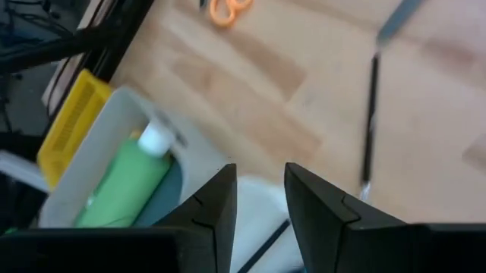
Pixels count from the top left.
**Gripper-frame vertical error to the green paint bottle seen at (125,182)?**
down 5.8 cm

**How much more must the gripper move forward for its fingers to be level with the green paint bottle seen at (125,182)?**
approximately 9.2 cm

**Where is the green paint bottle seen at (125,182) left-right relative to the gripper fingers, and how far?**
left 11.2 cm

